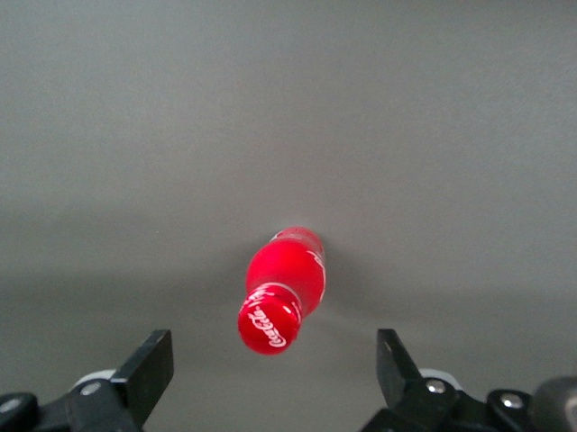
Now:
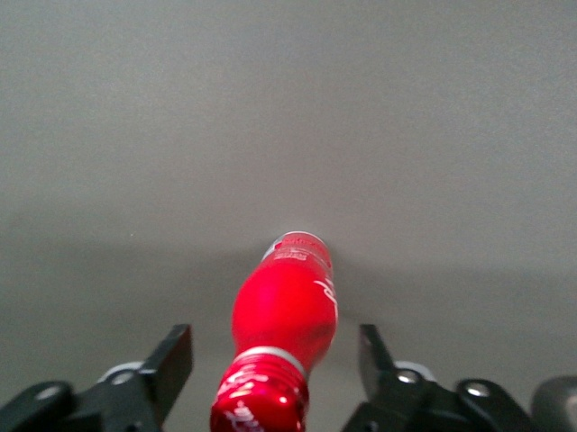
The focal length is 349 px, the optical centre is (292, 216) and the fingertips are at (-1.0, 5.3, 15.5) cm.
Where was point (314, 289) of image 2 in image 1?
[307, 257]
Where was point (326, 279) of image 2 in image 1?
[317, 252]
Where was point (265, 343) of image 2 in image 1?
[273, 280]
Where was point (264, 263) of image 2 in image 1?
[269, 243]
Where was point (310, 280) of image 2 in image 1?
[304, 251]
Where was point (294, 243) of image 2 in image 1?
[293, 231]
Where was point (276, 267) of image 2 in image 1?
[279, 244]
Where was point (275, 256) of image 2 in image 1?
[277, 238]
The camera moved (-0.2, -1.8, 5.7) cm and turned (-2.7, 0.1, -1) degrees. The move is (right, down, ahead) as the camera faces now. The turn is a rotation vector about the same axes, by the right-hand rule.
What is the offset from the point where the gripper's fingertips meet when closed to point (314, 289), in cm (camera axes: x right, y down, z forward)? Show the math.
In image 1: (307, 257)
Lens distortion: small
Corrected for the turn = (307, 257) rotated by (2.7, -0.1, 1) degrees = (306, 241)
Parallax in y = 241 - 289 = -48 px
Pixels from centre = 241 - 216 = 25 px
Depth = (focal length * move down - pixels from centre * move ahead) / parallax = (349 * (-1.8) - 25 * 5.7) / (-48) = (-628.2 - 142.5) / (-48) = -770.7 / (-48) = 16.1 cm
Right of the camera = (x - centre x) * depth / focal length = (314 - 292) * 16.1 / 349 = 1.0 cm
Down from the camera = (y - centre y) * depth / focal length = (289 - 216) * 16.1 / 349 = 3.4 cm
Offset = (right, down, depth) - fingertips = (1.0, 3.4, 16.1) - (-1.0, 5.3, 15.5) = (2.0, -1.9, 0.6) cm
Between the fingers? no
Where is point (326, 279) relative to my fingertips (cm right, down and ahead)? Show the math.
In image 1: (317, 252)
Lens distortion: small
Corrected for the turn = (317, 252) rotated by (2.7, -0.1, 1) degrees = (316, 236)
Parallax in y = 236 - 279 = -43 px
Pixels from centre = 236 - 216 = 20 px
Depth = (focal length * move down - pixels from centre * move ahead) / parallax = (349 * (-1.8) - 20 * 5.7) / (-43) = (-628.2 - 114) / (-43) = -742.2 / (-43) = 17.3 cm
Right of the camera = (x - centre x) * depth / focal length = (326 - 292) * 17.3 / 349 = 1.7 cm
Down from the camera = (y - centre y) * depth / focal length = (279 - 216) * 17.3 / 349 = 3.1 cm
Offset = (right, down, depth) - fingertips = (1.7, 3.1, 17.3) - (-1.0, 5.3, 15.5) = (2.7, -2.2, 1.8) cm
Between the fingers? no
